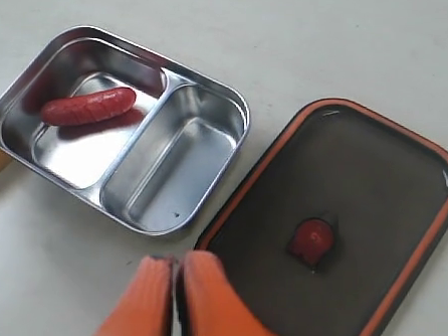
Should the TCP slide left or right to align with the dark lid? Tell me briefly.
Right for the dark lid.

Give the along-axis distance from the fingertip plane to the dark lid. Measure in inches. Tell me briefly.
9.8in from the fingertips.

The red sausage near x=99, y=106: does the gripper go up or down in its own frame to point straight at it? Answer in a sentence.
It's down.

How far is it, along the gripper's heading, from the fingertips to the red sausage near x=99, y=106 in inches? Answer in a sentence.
That'd be 14.6in.

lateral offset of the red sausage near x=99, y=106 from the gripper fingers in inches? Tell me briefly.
Roughly 2.9in left.

